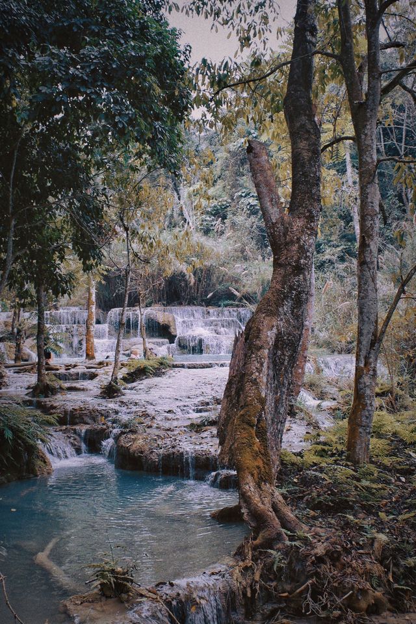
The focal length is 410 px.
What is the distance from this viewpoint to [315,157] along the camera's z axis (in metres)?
3.93

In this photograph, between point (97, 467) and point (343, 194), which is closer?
point (97, 467)

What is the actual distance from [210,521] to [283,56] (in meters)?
7.72

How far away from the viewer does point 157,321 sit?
850 inches

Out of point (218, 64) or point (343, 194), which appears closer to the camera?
point (218, 64)

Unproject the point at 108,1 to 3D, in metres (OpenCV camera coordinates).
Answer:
(-1.43, -4.48, 5.91)

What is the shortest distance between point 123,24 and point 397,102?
8.32 metres

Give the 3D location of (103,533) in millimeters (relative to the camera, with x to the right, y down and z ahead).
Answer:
(-1127, 2376, 4395)

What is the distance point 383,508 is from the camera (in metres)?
3.59

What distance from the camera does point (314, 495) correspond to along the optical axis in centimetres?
382

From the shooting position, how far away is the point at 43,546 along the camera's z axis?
13.5ft

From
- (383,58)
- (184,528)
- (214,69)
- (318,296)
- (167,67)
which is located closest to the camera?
(184,528)

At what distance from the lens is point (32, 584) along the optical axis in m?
3.39

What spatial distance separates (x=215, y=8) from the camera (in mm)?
5906

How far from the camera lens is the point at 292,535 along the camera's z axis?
284cm

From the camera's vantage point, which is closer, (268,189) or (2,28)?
(268,189)

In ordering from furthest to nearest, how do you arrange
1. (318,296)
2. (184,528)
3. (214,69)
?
(318,296)
(214,69)
(184,528)

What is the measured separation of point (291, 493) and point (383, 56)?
86.7 feet

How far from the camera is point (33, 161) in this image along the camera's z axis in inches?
292

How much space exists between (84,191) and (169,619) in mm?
7207

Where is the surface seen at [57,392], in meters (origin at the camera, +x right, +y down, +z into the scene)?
(-4.05, 2.18, 11.03)

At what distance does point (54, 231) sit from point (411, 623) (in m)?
8.17

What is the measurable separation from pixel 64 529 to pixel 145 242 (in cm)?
571
